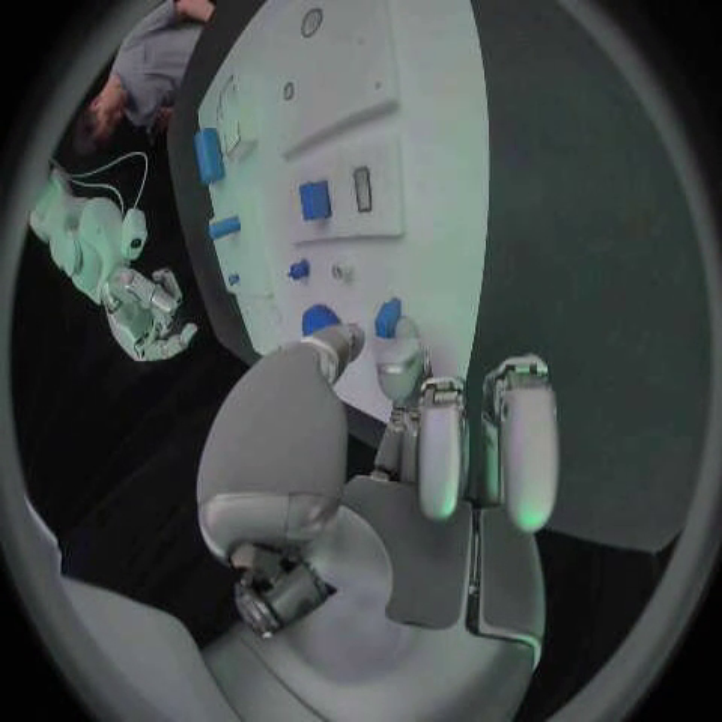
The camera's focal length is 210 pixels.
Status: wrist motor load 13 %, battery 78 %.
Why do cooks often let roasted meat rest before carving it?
Resting lets the juices settle back through the meat, so less runs out when it is cut.
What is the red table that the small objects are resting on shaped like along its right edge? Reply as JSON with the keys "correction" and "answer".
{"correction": "The table is white, not red.", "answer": "Its right edge looks curved in this view."}
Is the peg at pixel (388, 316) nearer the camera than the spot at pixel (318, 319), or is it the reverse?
peg
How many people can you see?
You can see one person.
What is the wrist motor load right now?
The wrist motor load is 13 %.
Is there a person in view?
Yes, part of a person can be seen in the upper left corner.
